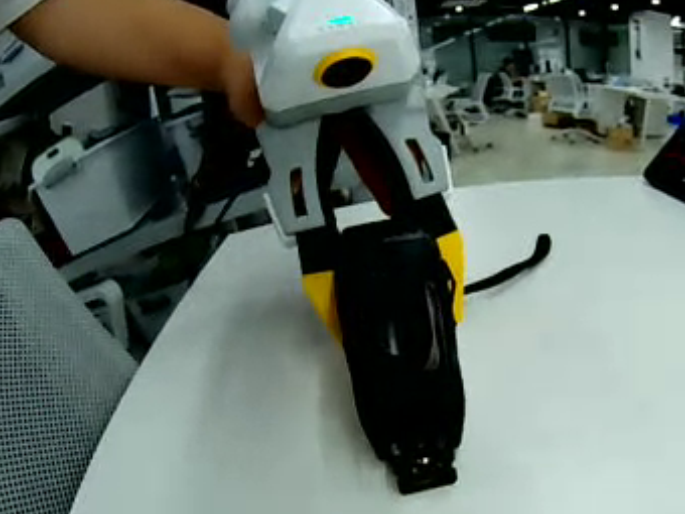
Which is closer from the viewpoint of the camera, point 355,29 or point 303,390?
point 355,29

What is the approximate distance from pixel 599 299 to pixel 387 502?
0.615ft

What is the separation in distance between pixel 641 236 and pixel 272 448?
0.33 meters

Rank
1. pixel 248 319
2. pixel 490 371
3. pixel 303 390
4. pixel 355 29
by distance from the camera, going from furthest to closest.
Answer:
pixel 248 319
pixel 303 390
pixel 490 371
pixel 355 29

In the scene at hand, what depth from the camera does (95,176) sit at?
102.0 cm

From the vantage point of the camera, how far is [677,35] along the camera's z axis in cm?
366.3

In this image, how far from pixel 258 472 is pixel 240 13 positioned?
0.686ft

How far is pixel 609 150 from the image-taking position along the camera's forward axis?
3.18 meters

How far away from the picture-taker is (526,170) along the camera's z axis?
2879 mm

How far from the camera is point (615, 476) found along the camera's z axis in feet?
0.41

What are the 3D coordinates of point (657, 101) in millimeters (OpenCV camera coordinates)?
(2793, -1627, 3025)

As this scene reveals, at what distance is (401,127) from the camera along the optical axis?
0.22 metres

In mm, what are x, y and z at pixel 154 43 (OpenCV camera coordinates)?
(-148, -160, 268)

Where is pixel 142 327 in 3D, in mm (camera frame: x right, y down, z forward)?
(-696, 207, 1336)

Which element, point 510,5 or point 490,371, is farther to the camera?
point 510,5

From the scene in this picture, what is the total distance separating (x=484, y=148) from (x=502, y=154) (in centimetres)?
33.3

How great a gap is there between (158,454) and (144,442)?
18 mm

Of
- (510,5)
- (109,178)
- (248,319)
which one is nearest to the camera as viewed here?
(248,319)

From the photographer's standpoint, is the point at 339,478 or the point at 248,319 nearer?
the point at 339,478

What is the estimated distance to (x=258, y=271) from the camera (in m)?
0.41

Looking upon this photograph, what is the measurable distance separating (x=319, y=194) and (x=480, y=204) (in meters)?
0.28

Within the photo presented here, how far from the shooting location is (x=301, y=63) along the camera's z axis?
167mm

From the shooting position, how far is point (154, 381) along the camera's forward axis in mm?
272
